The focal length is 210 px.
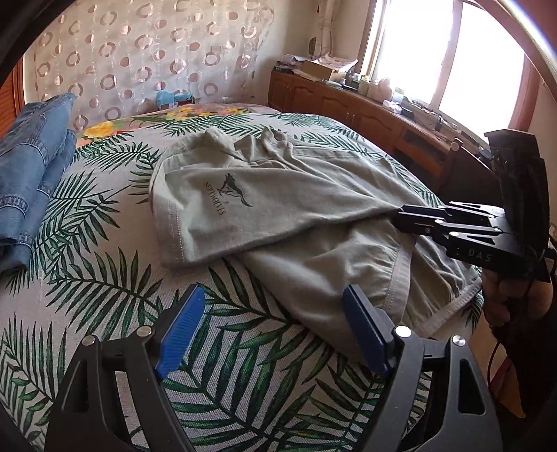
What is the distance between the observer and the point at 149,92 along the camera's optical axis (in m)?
1.306

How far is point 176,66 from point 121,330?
201.9 centimetres

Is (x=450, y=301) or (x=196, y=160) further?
(x=196, y=160)

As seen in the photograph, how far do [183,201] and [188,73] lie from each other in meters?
1.944

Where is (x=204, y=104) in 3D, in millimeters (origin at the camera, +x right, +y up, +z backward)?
(-428, 813, -1129)

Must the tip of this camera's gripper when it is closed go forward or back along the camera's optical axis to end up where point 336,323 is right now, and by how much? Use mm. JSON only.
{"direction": "back", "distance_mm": 21}

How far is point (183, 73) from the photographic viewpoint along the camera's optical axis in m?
1.350

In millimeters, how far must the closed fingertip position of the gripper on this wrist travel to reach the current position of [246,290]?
16

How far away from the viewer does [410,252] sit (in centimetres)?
14.9

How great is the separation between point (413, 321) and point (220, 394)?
137 millimetres

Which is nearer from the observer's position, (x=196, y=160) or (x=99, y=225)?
(x=99, y=225)

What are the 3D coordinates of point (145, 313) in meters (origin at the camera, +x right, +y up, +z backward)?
(-0.075, -0.047, -0.105)

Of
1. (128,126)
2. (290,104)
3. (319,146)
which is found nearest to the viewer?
(319,146)

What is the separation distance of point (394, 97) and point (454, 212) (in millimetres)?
1518

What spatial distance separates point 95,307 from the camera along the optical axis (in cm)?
9.6

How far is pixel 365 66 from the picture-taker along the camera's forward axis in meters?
1.296

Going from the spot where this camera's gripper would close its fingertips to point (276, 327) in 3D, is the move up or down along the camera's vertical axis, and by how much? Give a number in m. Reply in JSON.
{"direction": "down", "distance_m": 0.019}

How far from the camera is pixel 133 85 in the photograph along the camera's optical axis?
3.857ft

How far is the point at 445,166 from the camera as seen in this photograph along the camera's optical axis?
1.676 ft

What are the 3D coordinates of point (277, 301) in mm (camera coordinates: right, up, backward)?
(3, -41, -127)

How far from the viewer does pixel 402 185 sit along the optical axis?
247mm

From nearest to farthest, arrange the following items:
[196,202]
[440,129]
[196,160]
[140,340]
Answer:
[140,340] < [196,202] < [196,160] < [440,129]

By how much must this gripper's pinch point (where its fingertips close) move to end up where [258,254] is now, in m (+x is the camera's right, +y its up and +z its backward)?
(-0.009, 0.021, -0.010)

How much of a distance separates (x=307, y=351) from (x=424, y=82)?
1891 mm

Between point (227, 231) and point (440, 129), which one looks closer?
point (227, 231)

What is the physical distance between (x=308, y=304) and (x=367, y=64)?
2048mm

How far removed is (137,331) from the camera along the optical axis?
0.066 metres
